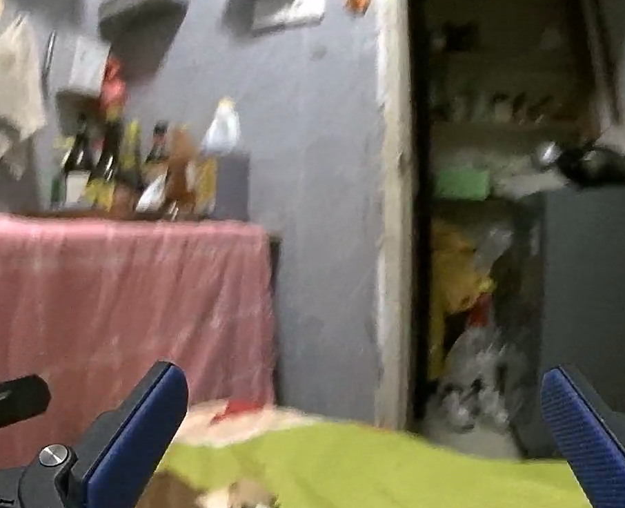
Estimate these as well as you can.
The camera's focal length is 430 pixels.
Compute the depth of the spot at (430, 33) in camera coordinates. 1.94 metres
the depth at the spot at (472, 411)? 1.44 metres
Depth order question: does the spot at (265, 279) come after the spot at (222, 99) going away from the camera? no
Find the depth of the spot at (502, 94). 1.84 metres
Please identify which of the spot at (275, 214) and the spot at (481, 47) is nearest the camera. the spot at (275, 214)
